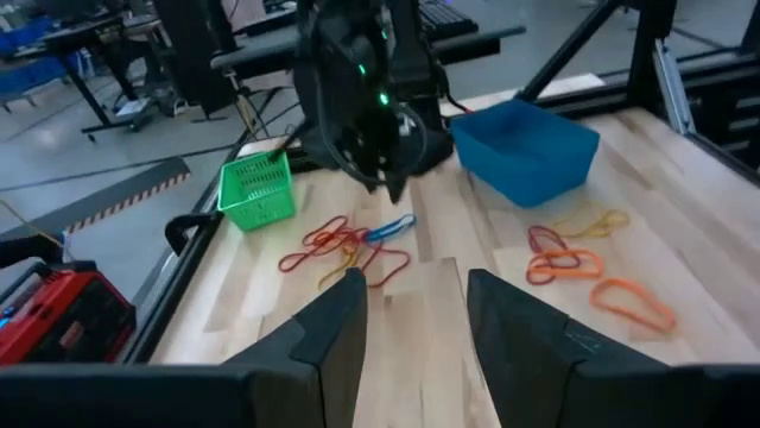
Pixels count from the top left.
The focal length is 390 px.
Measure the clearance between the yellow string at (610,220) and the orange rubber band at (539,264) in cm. 2
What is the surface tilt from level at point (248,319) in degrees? 0
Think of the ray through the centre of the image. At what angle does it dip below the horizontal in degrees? 37
